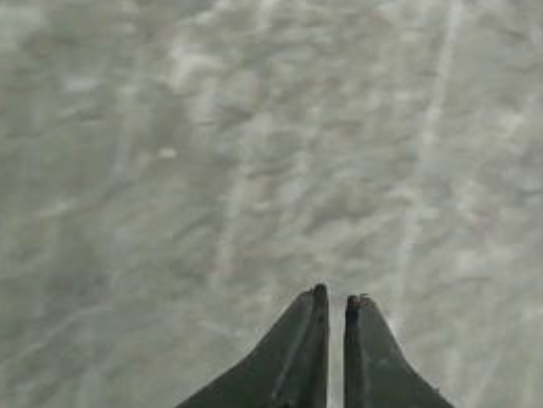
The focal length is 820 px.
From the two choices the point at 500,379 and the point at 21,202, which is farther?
the point at 500,379

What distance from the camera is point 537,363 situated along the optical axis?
1.571 feet

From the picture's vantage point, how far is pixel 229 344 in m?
0.352

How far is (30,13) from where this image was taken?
29.5 centimetres

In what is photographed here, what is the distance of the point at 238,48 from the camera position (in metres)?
0.344

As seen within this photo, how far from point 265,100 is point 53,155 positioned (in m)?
0.094

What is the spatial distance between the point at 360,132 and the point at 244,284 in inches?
3.65

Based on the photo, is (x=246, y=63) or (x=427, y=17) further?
(x=427, y=17)

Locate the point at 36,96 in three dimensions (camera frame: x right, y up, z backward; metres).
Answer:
(-0.082, 0.038, -0.298)

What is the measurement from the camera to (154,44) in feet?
1.060

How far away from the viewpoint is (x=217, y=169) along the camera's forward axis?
34.2 cm

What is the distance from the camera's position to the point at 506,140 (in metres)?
0.448

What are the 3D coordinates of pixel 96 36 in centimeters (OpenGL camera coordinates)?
(-6.3, 6.1, -30.9)

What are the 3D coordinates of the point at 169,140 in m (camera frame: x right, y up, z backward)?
(-0.039, 0.025, -0.329)

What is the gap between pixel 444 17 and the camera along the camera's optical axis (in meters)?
0.413

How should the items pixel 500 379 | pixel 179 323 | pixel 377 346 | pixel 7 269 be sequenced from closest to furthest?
pixel 377 346 → pixel 7 269 → pixel 179 323 → pixel 500 379

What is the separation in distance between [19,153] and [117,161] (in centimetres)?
3.6

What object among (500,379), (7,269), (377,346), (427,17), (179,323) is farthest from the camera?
(500,379)

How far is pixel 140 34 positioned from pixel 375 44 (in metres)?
0.121

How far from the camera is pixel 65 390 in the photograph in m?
0.311

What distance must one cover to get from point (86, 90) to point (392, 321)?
19.0 cm

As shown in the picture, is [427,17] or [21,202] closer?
[21,202]

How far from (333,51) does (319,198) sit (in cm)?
6.8
